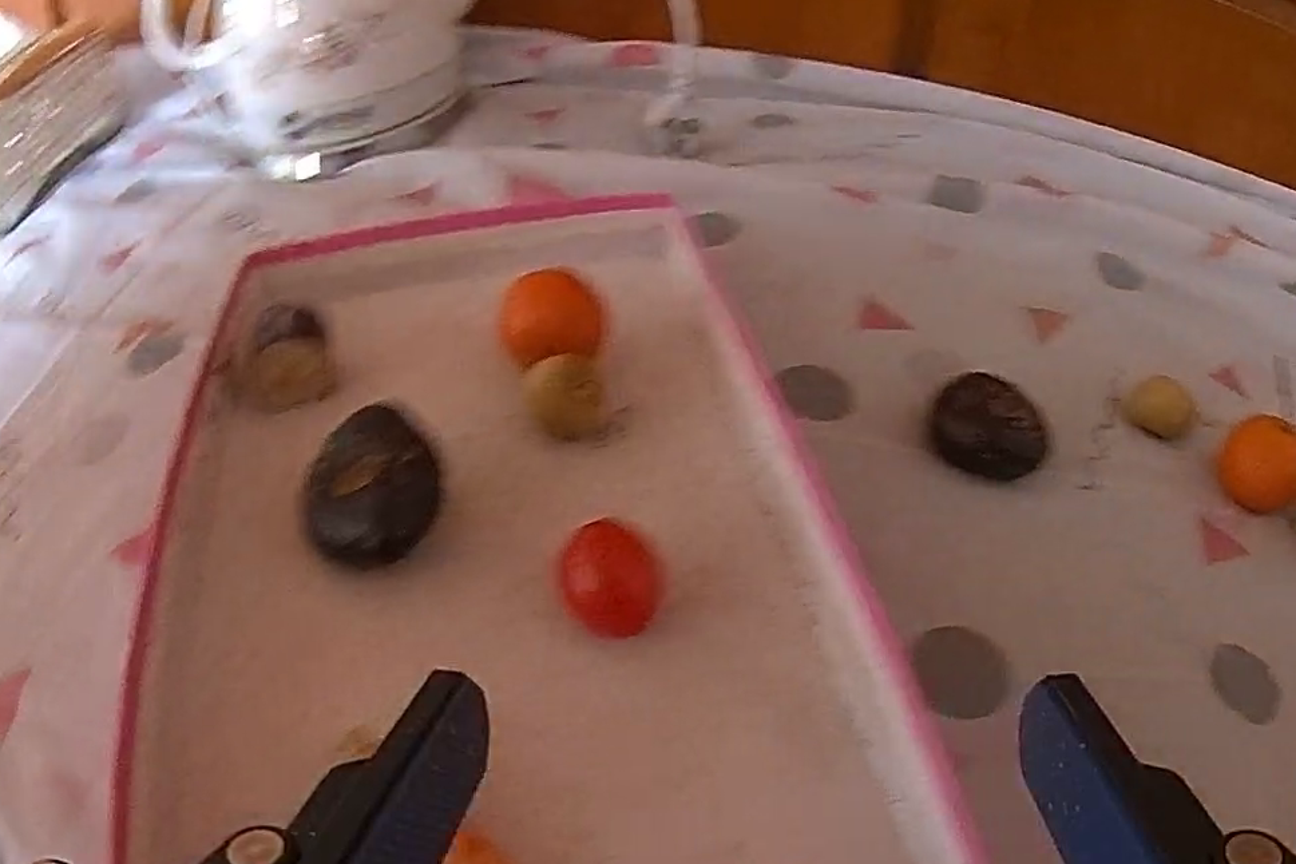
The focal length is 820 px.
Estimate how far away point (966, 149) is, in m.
0.47
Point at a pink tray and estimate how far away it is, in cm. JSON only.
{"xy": [732, 791], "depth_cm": 18.7}
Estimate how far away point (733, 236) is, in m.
0.37
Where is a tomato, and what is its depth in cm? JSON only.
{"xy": [606, 567], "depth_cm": 20.2}
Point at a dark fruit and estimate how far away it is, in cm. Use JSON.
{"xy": [375, 471], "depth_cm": 21.1}
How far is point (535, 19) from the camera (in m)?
0.50
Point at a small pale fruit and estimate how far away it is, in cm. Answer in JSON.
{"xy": [1156, 404], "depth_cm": 30.9}
